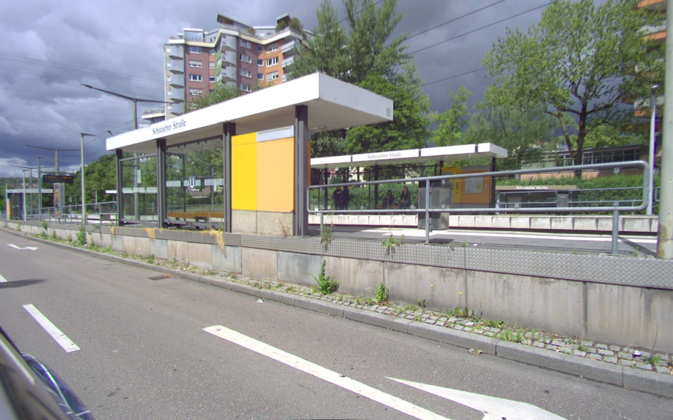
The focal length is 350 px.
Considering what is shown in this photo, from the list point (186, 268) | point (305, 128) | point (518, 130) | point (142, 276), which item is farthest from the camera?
point (518, 130)

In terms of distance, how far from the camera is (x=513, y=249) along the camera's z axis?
390cm

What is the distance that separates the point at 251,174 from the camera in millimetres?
7163

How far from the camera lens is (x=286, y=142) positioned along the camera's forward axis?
21.1 feet

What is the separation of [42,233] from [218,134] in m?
20.9

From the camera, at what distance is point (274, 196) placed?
6.72m

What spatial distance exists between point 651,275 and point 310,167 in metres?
4.88

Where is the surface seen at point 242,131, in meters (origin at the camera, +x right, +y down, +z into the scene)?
(-2.26, -1.91, 8.84)

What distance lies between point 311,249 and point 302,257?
0.98 feet

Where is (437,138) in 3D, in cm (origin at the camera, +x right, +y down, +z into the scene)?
(1874, -1210, 6148)

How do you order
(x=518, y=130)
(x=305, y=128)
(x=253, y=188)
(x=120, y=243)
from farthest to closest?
(x=518, y=130)
(x=120, y=243)
(x=253, y=188)
(x=305, y=128)

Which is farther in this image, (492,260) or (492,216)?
(492,216)

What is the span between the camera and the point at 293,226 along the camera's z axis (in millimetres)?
6364

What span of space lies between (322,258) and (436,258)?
2.02m

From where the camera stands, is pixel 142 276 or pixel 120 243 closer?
pixel 142 276

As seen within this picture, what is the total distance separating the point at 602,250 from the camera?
11.8 feet

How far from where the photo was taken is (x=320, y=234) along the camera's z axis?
6.87 meters

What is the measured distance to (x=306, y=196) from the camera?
244 inches

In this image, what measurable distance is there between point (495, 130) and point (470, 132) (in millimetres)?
3343

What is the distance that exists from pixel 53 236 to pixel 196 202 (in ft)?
133

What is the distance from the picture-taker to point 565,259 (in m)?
3.56

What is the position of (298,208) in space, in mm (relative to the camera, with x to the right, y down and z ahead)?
(-587, -15, 6275)

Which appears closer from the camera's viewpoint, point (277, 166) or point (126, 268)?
point (277, 166)
